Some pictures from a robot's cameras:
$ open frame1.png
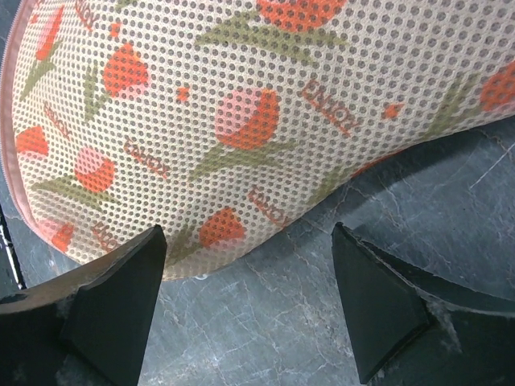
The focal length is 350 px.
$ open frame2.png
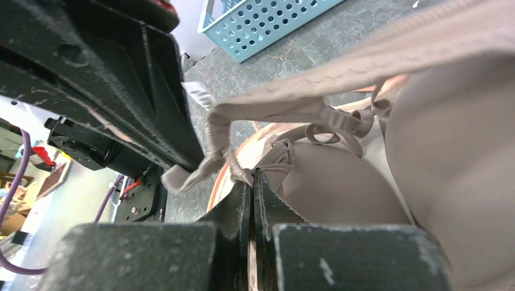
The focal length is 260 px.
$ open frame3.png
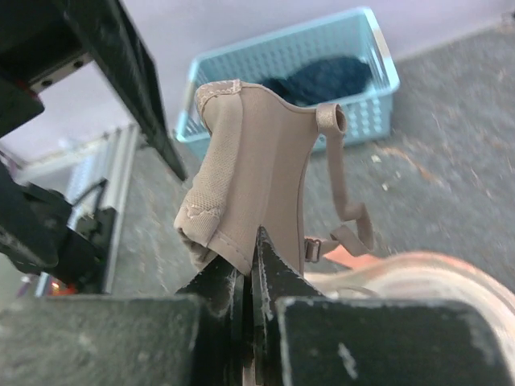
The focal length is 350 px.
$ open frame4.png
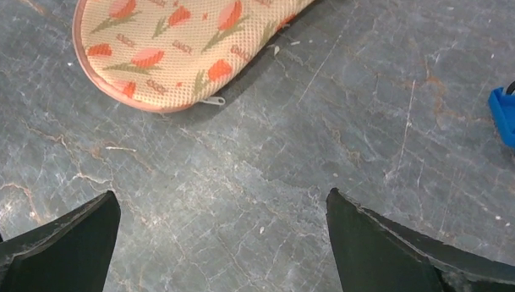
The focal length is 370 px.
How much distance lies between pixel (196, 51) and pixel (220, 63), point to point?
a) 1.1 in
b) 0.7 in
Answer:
a)
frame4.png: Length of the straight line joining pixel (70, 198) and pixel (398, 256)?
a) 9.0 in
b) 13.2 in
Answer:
b)
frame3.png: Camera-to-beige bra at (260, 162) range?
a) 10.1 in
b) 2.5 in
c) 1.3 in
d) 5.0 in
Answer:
d)
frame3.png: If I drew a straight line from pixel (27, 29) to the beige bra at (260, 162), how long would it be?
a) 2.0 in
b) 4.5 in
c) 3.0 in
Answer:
b)
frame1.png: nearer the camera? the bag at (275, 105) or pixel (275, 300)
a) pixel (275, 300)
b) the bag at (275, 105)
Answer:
b)
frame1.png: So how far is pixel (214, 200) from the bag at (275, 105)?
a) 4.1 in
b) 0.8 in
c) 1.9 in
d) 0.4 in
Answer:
c)
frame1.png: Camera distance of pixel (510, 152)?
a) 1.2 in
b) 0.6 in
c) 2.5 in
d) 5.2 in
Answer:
d)
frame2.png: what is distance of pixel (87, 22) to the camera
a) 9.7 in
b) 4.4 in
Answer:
b)
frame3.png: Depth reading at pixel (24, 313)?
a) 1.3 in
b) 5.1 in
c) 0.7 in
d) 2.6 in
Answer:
a)
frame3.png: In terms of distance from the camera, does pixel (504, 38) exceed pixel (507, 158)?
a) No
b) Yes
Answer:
b)
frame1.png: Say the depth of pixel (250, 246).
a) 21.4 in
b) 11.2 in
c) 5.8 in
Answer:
c)
